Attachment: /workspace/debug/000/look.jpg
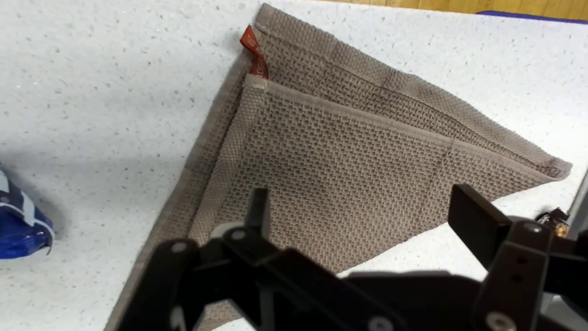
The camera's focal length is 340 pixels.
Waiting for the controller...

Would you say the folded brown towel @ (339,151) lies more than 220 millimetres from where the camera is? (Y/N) Y
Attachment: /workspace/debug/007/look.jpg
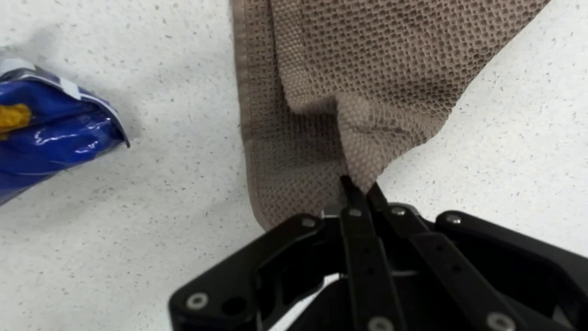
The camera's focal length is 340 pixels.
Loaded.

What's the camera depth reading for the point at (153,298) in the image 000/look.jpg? 84 millimetres
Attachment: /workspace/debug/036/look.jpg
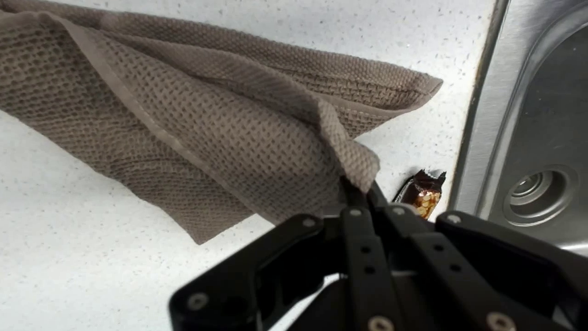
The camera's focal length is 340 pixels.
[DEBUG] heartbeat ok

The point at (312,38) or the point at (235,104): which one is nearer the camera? The point at (235,104)
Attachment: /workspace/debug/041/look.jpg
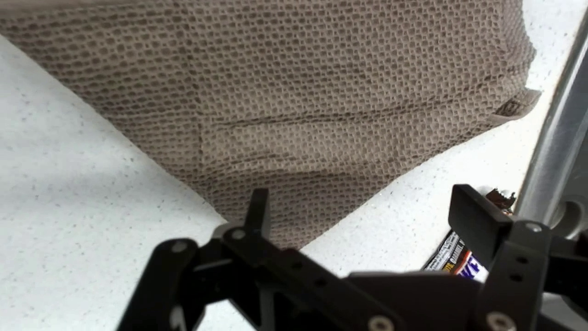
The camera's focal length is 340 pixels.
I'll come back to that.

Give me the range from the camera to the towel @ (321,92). 215 millimetres
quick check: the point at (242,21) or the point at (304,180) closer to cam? The point at (242,21)
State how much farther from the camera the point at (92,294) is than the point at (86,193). 41 millimetres
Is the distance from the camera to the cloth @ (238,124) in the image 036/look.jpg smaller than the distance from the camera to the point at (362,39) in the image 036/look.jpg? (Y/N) Y
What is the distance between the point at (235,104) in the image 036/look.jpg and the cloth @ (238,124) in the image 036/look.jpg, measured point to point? 13 millimetres
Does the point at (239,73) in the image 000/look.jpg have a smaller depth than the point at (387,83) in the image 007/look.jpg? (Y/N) N
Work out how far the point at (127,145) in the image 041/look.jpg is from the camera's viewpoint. 219 millimetres
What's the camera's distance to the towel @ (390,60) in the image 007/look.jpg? 194 millimetres
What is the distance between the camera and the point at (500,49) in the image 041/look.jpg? 209 millimetres
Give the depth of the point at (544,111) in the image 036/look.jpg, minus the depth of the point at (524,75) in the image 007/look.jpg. 123 millimetres
